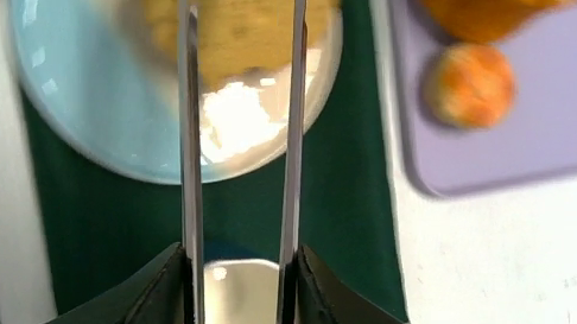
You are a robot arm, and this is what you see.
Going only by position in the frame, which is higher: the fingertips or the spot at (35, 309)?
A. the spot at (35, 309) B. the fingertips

B

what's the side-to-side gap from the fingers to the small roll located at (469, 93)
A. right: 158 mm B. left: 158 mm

A

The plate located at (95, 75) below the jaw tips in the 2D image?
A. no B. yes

A

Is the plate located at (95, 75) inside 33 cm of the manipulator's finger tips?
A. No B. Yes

B

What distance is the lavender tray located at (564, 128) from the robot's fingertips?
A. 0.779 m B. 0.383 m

B

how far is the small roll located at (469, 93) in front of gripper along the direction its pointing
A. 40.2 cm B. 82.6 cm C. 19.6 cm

C

